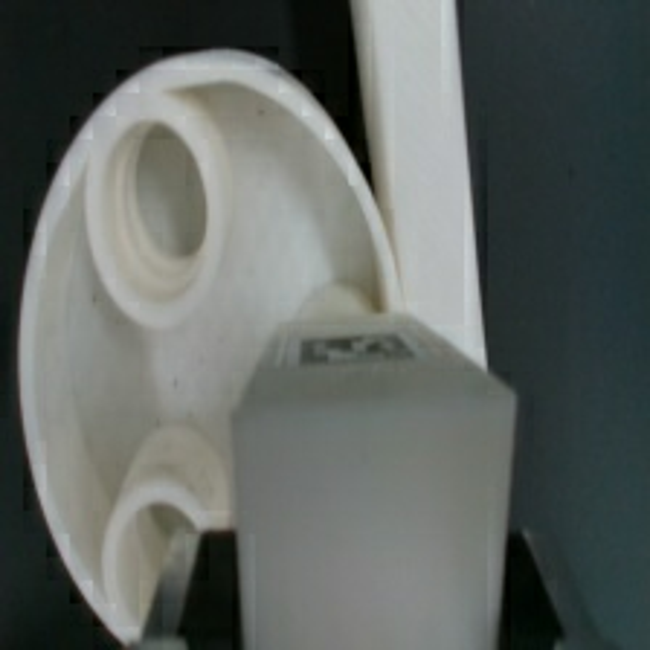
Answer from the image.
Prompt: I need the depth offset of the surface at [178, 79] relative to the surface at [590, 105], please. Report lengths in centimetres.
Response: -4.0 cm

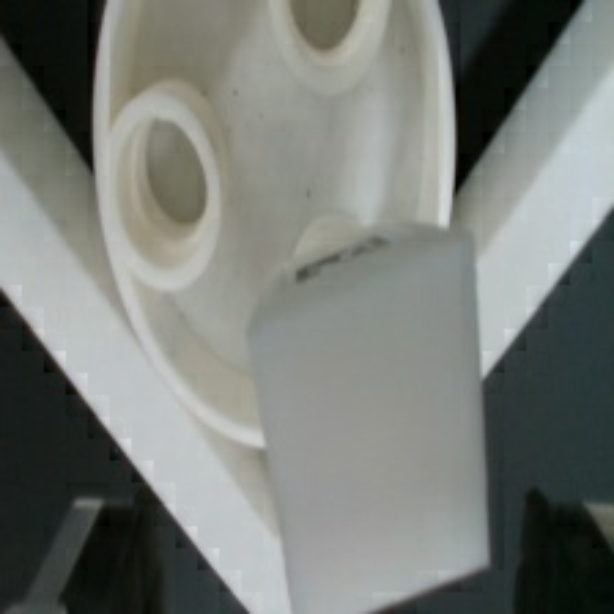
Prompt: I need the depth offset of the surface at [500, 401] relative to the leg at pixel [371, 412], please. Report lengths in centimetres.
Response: 10.9 cm

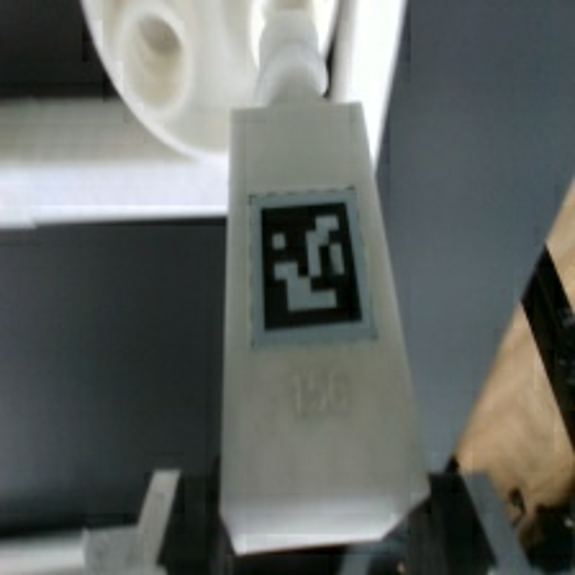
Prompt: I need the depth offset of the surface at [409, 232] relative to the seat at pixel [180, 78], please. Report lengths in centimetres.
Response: 10.0 cm

